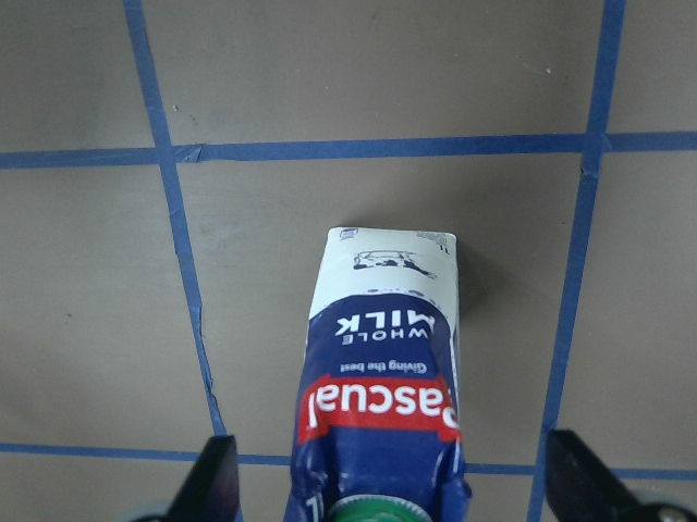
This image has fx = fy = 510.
Which of the surface at (565,124) and the surface at (554,465) is at the front, depth-wise?
The surface at (554,465).
depth of the surface at (353,398)
Use centimeters.
14.9 cm.
Is it the surface at (319,296) or the surface at (123,275) that's farther from the camera?
The surface at (123,275).
Please report the distance between the lens and the surface at (368,372). Use centimeters.
15.5 cm.
How far is the surface at (389,457) from me, looking through this camera (centimeters)?
14.2 cm.
